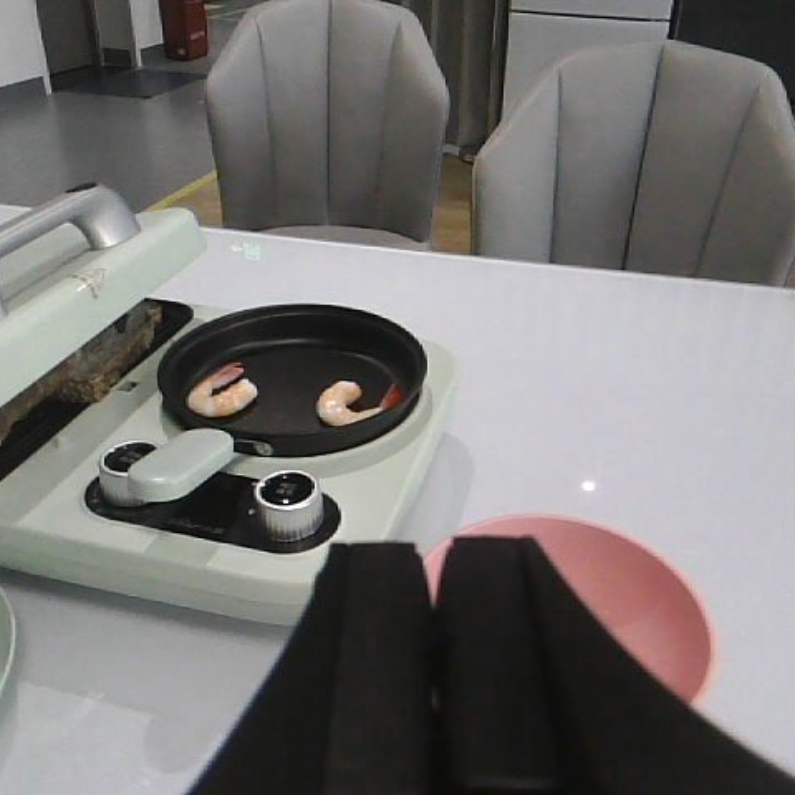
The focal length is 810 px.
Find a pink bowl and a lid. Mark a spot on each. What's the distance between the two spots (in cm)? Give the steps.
Pink bowl: pixel (626, 587), depth ~ 40.0 cm
Lid: pixel (30, 289), depth ~ 45.0 cm
Gap across the image ~ 34.9 cm
Depth gap = 45.0 - 40.0 = 5.0 cm
Straight-line distance = sqrt(gap across the image**2 + depth gap**2) = sqrt(34.9**2 + 5.0**2) = 35.3 cm
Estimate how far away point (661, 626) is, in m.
0.381
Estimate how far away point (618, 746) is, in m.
0.068
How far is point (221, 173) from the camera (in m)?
1.685
